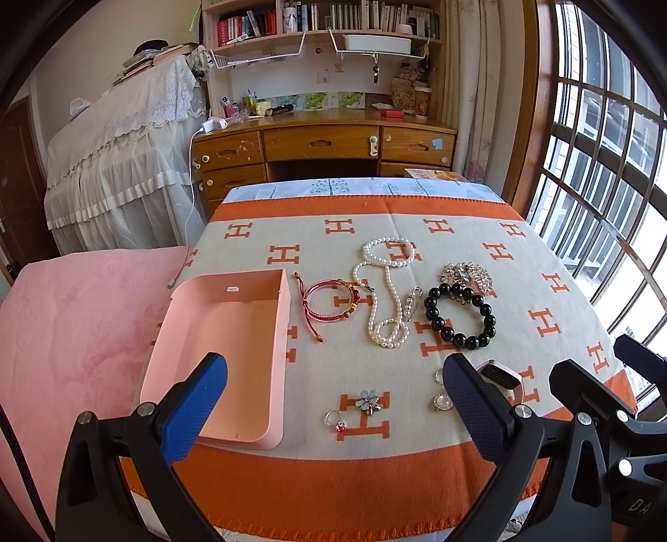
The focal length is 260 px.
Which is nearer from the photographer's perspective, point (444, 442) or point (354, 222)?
point (444, 442)

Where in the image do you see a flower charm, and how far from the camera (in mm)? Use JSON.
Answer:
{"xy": [368, 400], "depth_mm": 214}

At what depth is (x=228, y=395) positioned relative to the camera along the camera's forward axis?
21.7 centimetres

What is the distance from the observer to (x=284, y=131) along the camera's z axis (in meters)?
0.925

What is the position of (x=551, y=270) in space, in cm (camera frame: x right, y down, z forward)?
(38.5, -2.3, 32.9)

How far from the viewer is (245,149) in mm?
970

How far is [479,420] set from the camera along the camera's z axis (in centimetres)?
7.2

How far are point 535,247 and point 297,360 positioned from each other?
46.5 centimetres

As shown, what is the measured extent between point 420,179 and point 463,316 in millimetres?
420

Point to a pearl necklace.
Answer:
(386, 288)

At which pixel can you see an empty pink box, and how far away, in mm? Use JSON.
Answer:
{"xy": [234, 334], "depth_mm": 269}

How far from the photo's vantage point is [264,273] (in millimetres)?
273

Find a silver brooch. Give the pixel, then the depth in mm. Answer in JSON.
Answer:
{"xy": [467, 273], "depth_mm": 315}

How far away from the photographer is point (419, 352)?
248 millimetres

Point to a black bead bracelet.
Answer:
[459, 317]

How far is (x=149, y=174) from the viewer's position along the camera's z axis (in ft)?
2.988

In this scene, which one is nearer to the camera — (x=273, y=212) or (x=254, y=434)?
(x=254, y=434)

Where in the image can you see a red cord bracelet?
(329,300)

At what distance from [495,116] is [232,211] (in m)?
1.075

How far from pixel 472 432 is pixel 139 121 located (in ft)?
5.021

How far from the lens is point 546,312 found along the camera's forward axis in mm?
268

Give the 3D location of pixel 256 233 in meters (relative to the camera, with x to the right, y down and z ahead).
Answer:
(-0.127, -0.084, 0.413)

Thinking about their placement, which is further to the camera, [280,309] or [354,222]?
[354,222]
